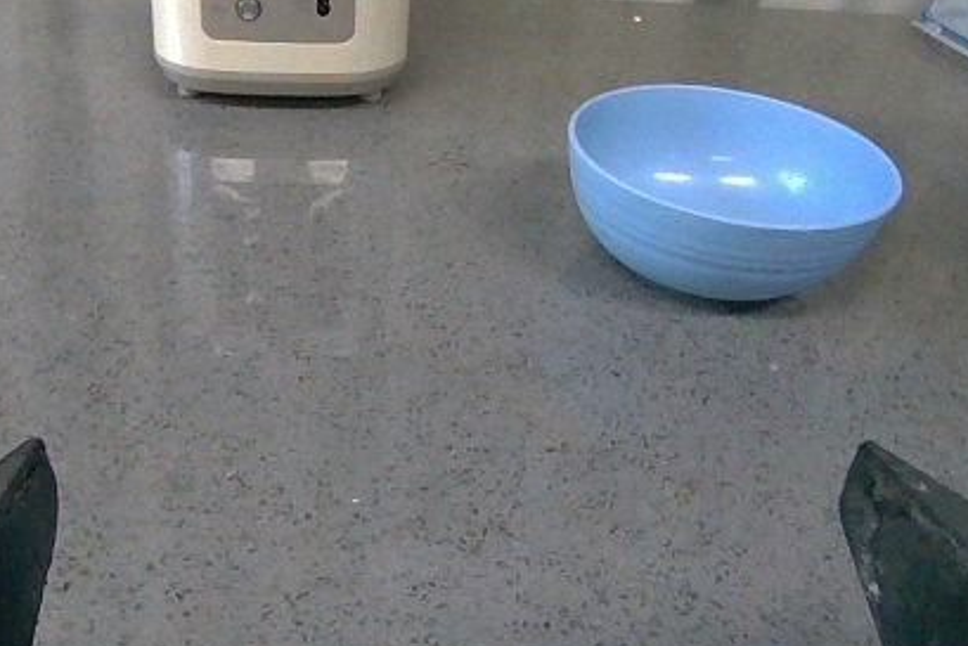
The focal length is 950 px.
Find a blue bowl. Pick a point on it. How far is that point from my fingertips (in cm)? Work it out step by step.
Where the fingertips would meet: pixel (434, 475), depth ≈ 10.2 cm
Blue bowl: pixel (734, 190), depth ≈ 46.4 cm
Forward = object depth - fingertip depth = 46.4 - 10.2 = 36.2 cm
Right of the fingertips ≈ 18.0 cm
Down from the fingertips ≈ -6.4 cm
Distance = sqrt(forward^2 + right^2 + down^2) = sqrt(36.2^2 + 18.0^2 + (-6.4)^2) = 40.9 cm
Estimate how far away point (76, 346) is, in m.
0.361
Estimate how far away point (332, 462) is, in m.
0.314
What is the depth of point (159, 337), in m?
0.368
